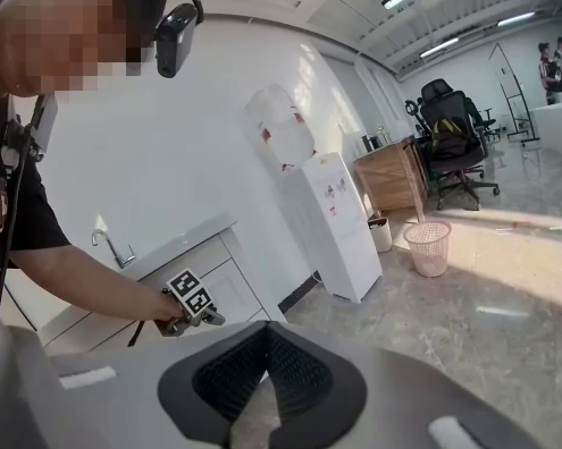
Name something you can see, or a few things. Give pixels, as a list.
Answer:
- water dispenser (333, 223)

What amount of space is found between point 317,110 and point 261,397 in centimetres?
229.5

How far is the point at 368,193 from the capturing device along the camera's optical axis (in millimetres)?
1621

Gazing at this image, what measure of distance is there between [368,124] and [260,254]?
2.86 metres

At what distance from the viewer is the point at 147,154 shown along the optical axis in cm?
81.2

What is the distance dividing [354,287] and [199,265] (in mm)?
833

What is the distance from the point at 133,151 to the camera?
0.77 meters

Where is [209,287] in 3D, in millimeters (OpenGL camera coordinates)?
(-229, -201, -502)

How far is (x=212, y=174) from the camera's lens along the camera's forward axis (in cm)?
101.4

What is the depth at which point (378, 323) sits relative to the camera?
0.73 m

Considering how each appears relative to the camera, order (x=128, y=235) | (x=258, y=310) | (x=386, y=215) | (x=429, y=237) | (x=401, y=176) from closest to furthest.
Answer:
(x=258, y=310) < (x=128, y=235) < (x=429, y=237) < (x=401, y=176) < (x=386, y=215)

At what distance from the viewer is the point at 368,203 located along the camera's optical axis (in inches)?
72.04

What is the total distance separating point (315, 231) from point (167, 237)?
82.4cm

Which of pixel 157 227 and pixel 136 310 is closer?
pixel 136 310

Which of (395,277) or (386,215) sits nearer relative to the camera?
(395,277)

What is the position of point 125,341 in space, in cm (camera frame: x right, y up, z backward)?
(-46.3, -34.4, -32.8)

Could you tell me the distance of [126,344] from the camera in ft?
1.08

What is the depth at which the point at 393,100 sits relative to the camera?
11.071 feet
